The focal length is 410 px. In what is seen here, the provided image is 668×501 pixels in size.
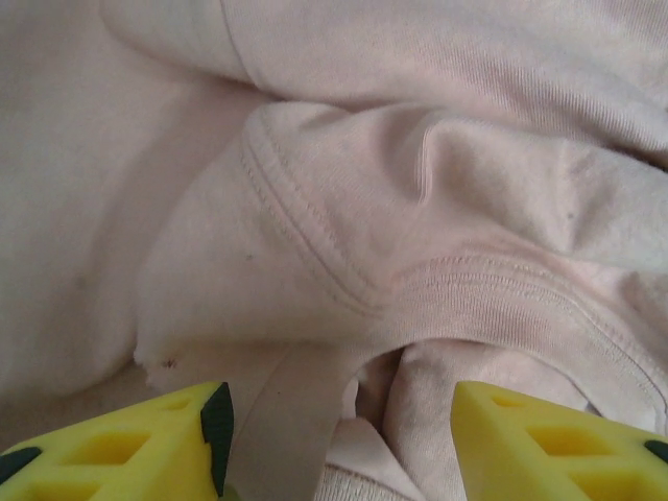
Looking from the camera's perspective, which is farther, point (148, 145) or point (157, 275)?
point (148, 145)

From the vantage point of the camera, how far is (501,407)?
0.252 ft

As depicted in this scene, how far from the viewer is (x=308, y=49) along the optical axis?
11.0 cm

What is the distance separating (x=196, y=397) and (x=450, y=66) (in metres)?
0.102

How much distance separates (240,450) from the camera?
10.4cm

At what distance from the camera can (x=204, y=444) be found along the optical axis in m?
0.078

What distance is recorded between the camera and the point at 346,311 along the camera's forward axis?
10.7cm

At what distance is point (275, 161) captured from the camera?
100mm

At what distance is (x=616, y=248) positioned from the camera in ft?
0.327

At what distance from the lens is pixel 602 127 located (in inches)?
4.29

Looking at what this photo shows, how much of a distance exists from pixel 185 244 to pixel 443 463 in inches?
3.84

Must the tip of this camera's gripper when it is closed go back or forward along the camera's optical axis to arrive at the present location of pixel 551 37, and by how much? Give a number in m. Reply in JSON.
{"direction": "forward", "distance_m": 0.022}

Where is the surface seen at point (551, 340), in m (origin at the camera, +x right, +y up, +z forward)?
(0.068, -0.029, 0.128)

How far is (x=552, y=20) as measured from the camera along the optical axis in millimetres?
116

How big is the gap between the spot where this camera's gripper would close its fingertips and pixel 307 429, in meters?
0.017

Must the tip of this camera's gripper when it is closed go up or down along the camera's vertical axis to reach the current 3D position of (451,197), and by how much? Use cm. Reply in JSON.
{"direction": "up", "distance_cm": 4.8}

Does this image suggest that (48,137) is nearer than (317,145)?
No

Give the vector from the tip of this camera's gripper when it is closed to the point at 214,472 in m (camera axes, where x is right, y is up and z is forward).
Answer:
(-0.026, -0.011, -0.010)

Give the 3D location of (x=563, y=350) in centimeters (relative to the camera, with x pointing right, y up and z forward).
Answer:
(7.3, -3.2, 13.0)

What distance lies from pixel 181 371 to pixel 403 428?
6.7 centimetres

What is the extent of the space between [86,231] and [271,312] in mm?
79

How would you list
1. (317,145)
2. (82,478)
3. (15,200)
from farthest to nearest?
(15,200), (317,145), (82,478)

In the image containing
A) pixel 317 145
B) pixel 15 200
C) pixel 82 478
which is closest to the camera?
pixel 82 478

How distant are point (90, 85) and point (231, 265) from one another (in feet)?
0.313

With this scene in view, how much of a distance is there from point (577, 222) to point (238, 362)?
94mm

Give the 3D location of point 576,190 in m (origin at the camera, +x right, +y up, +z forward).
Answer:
(0.060, 0.015, 0.101)

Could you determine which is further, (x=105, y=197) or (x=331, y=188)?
(x=105, y=197)
